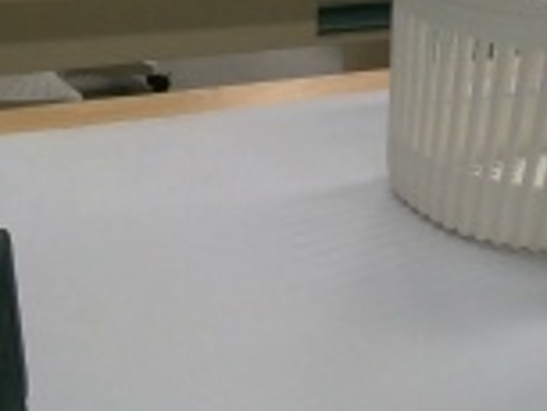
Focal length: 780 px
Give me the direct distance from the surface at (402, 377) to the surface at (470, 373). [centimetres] approx. 2.1 cm
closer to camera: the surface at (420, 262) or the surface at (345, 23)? the surface at (420, 262)
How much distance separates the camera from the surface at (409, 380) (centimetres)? approx. 23.6 cm
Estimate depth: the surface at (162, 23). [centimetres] approx. 146.7 cm
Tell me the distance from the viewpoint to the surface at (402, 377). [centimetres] approx. 23.7 cm
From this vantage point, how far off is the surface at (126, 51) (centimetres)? approx. 146.7 cm
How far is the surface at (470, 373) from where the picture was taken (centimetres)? approx. 23.8 cm
